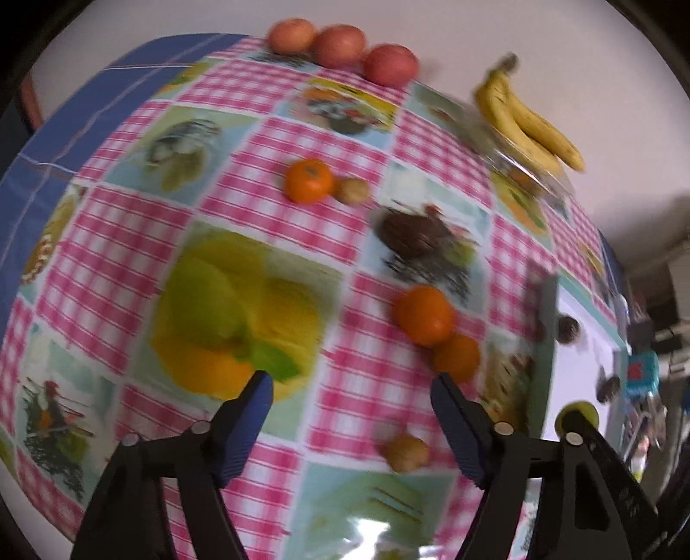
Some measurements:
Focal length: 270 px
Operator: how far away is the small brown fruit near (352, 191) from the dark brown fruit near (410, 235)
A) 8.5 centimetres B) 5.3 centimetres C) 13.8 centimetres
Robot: B
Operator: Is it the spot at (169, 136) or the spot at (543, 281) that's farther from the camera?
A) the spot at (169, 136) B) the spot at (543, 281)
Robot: B
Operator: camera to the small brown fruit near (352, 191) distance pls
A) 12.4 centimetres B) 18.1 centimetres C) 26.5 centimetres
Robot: B
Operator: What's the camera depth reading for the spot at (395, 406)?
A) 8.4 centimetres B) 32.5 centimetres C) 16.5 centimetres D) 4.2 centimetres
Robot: C
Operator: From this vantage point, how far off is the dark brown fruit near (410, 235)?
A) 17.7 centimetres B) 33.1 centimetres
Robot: A
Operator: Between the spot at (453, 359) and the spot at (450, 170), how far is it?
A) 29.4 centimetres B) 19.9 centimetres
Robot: B
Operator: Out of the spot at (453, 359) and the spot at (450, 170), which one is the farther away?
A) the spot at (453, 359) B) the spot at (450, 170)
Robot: B
